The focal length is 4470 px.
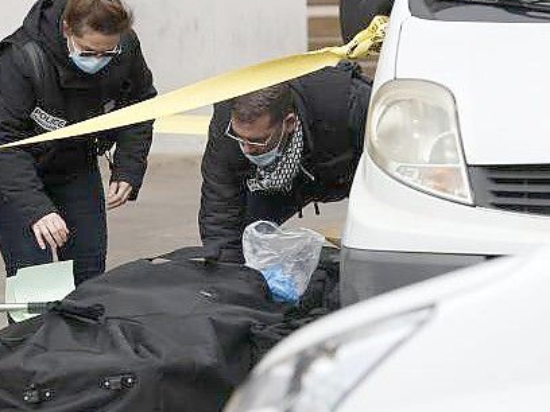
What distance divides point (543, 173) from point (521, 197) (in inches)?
4.4

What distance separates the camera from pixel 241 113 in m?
14.1

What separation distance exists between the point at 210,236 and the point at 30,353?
2.04m

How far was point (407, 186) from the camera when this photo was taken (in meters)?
12.6

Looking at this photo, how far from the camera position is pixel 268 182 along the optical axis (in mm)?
14722

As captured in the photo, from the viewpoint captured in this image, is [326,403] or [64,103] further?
[64,103]

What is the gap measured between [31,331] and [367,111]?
4.62ft

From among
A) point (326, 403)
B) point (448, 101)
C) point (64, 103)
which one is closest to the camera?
point (326, 403)

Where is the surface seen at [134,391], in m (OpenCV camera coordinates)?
(-0.40, 0.52, 12.64)

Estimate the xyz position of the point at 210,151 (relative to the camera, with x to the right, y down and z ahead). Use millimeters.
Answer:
(-214, -182, 14929)

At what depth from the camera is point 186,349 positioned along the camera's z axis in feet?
42.0

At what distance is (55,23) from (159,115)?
0.50 m

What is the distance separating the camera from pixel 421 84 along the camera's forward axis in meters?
12.7

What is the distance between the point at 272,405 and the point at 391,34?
613 centimetres

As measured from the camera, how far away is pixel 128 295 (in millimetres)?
13368

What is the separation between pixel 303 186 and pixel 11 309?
1.60m

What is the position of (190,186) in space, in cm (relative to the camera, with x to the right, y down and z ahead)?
(-55, -13, 2928)

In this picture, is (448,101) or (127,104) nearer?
(448,101)

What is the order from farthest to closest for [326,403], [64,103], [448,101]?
[64,103] → [448,101] → [326,403]

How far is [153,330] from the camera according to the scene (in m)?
12.9

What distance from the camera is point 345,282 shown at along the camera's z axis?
12.6m

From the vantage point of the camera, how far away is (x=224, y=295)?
1344cm
